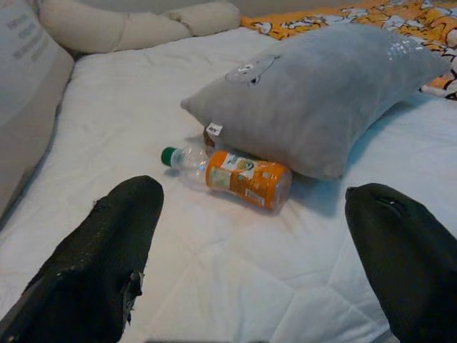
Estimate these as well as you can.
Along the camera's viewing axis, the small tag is 41.7 cm out.
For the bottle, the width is 4.9 cm.
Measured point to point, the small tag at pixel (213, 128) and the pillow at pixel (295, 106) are 12.6 cm apart.
